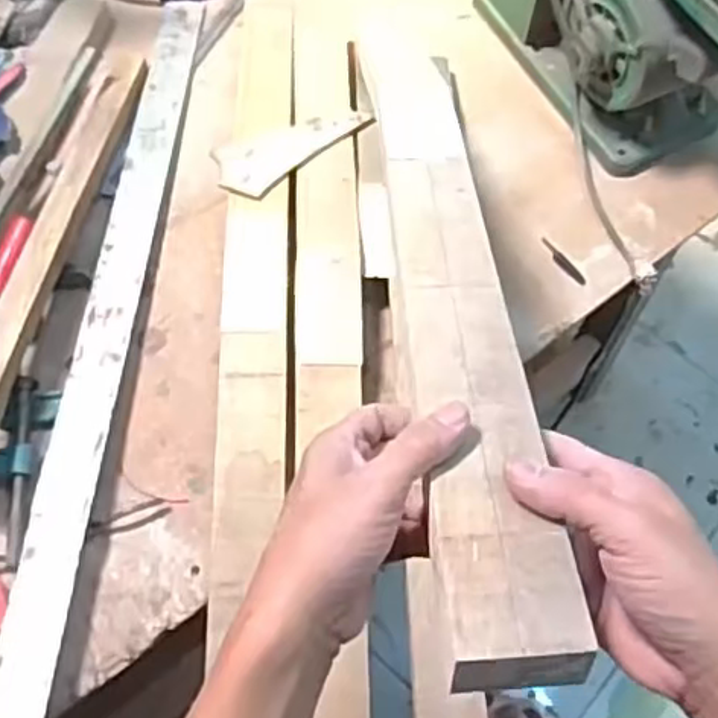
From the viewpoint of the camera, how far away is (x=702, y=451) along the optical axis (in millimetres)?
1547

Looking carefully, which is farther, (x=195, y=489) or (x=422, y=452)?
(x=195, y=489)

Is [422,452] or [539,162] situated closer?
[422,452]

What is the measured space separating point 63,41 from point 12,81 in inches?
3.10

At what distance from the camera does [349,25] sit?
1008mm

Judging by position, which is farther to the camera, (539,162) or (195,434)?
(539,162)

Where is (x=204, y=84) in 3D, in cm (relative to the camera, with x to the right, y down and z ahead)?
(-16.7, -30.0, 97.4)

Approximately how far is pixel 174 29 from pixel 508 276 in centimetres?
47.7

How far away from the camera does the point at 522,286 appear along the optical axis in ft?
2.910

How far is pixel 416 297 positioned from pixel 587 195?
0.478 metres

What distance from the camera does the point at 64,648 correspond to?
726 mm

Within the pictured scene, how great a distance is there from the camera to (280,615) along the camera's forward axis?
38.5 centimetres

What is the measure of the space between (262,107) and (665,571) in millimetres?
695

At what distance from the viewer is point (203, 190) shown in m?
0.924

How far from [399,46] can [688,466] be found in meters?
0.954

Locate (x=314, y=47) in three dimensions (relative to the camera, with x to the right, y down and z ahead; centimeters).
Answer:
(-4.8, -34.6, 98.1)

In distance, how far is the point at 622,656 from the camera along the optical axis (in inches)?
15.85

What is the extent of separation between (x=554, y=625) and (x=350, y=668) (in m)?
0.393

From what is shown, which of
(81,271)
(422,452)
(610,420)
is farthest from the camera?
(610,420)

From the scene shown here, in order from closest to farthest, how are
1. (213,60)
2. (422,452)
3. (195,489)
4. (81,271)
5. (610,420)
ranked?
(422,452) < (195,489) < (81,271) < (213,60) < (610,420)

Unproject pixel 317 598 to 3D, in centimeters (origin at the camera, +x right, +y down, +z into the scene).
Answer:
(-1.8, 10.5, 38.8)

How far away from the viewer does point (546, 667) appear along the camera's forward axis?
0.360 m

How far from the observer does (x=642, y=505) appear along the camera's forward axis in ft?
1.265
